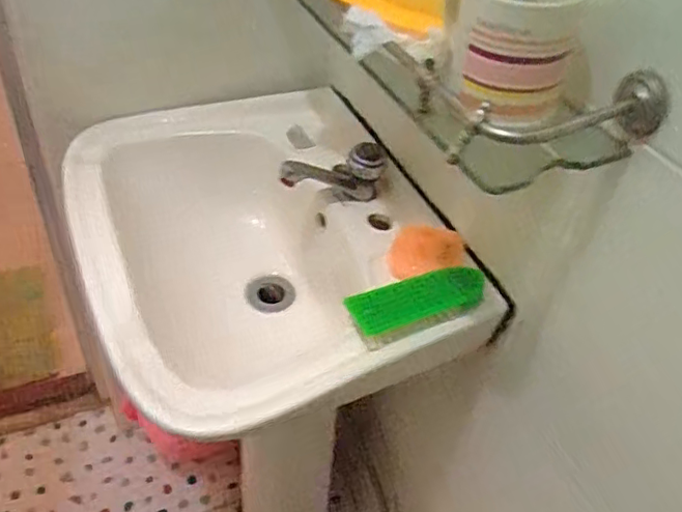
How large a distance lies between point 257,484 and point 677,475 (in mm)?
751

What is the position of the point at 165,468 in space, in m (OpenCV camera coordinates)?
(-0.362, 0.439, 1.252)

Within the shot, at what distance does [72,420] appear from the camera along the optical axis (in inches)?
52.09

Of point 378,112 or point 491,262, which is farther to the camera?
point 378,112

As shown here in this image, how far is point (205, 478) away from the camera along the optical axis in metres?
1.230

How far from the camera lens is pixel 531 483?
3.721 feet

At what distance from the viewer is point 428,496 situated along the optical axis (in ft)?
3.819

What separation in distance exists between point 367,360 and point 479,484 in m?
0.743

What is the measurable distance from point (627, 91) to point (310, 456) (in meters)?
0.902

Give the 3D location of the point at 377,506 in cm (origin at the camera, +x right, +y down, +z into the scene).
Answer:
(7.1, 48.4, 117.4)

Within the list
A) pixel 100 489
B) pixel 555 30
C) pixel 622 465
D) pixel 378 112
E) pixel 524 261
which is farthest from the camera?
pixel 100 489

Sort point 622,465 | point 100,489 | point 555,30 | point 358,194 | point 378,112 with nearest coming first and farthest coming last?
1. point 555,30
2. point 358,194
3. point 378,112
4. point 622,465
5. point 100,489

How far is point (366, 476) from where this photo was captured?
117.6 cm

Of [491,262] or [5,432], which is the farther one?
[5,432]

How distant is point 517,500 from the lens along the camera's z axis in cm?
113.1

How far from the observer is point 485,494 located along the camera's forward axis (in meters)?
1.146

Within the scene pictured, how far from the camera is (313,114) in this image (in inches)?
33.74

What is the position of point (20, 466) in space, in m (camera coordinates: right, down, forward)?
(-0.649, 0.427, 1.228)

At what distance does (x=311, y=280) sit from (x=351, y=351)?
0.240 m

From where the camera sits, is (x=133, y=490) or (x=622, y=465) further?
(x=133, y=490)

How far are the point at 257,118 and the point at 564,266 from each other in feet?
1.546

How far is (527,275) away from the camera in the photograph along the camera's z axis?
583 mm

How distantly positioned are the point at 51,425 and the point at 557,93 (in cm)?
127.4
